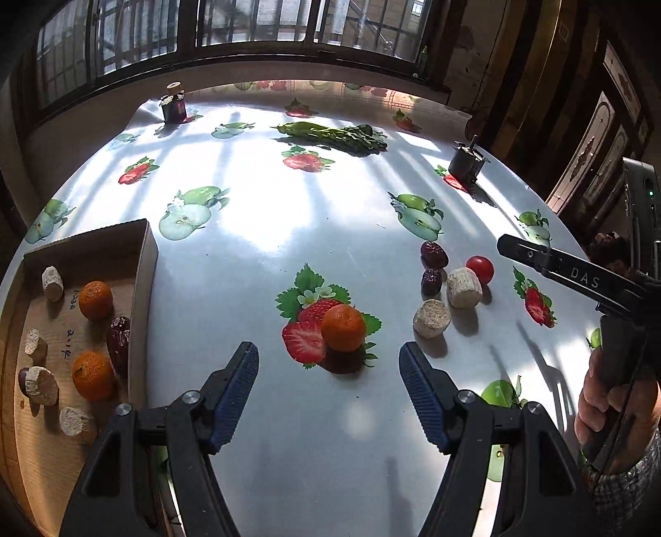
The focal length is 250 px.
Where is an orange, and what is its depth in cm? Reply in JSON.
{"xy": [343, 323], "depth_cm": 16.3}
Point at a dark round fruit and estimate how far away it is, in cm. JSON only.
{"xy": [434, 256], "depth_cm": 23.2}
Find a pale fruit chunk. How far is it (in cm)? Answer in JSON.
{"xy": [464, 289], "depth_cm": 19.4}
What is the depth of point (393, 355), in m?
0.179
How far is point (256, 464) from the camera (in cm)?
11.9
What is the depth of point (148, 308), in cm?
16.1
